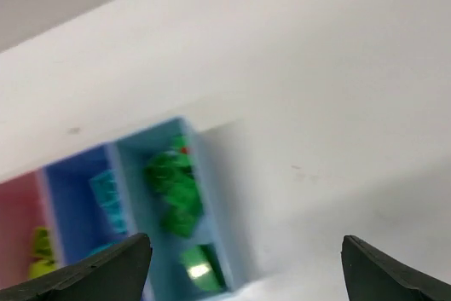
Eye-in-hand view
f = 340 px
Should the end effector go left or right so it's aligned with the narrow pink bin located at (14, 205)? Left, that's it.
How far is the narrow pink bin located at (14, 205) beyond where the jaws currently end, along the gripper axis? Around 14.2cm forward.
